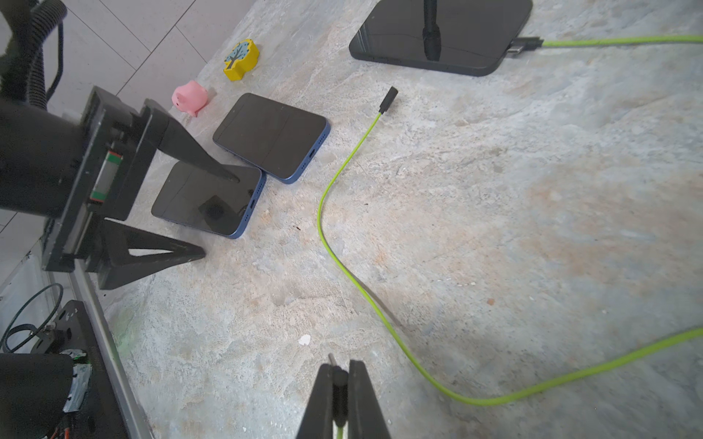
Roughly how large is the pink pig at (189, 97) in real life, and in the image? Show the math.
Physical size ≈ 4.3 cm
Opposite edges: (180, 110), (199, 84)
Size in the image = sqrt((199 - 180)^2 + (110 - 84)^2) = 32 px
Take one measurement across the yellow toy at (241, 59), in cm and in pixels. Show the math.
Physical size ≈ 5.4 cm
Opposite edges: (226, 75), (255, 46)
Size in the image = sqrt((255 - 226)^2 + (75 - 46)^2) = 41 px
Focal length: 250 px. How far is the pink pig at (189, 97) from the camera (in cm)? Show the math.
Depth = focal length * physical size / size in the image = 250 * 4.3 / 32 = 33.6 cm
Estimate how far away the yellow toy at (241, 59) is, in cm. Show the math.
Depth = focal length * physical size / size in the image = 250 * 5.4 / 41 = 32.9 cm
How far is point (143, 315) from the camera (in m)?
0.245
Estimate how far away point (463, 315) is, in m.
0.140
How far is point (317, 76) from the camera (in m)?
0.278
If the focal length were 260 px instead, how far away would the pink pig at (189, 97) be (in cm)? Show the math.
Depth = focal length * physical size / size in the image = 260 * 4.3 / 32 = 34.9 cm
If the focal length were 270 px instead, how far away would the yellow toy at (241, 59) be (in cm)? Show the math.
Depth = focal length * physical size / size in the image = 270 * 5.4 / 41 = 35.6 cm
